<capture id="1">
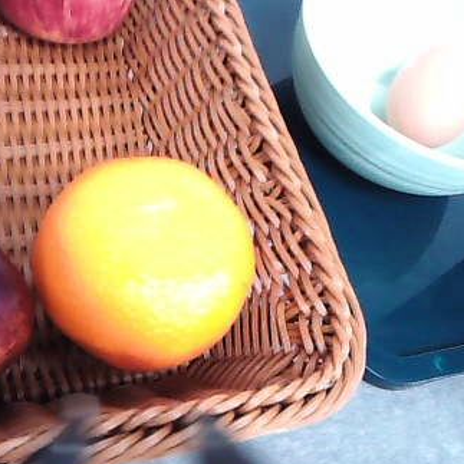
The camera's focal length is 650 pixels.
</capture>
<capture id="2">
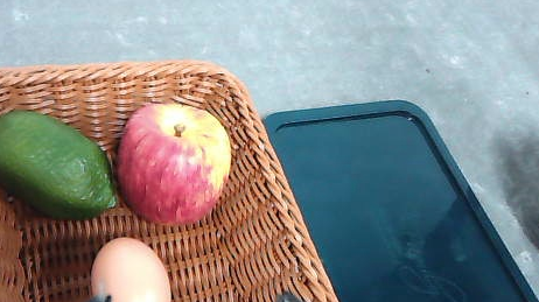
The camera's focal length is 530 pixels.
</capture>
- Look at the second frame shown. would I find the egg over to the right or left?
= left
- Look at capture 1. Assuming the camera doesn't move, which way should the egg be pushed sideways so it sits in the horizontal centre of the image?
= left
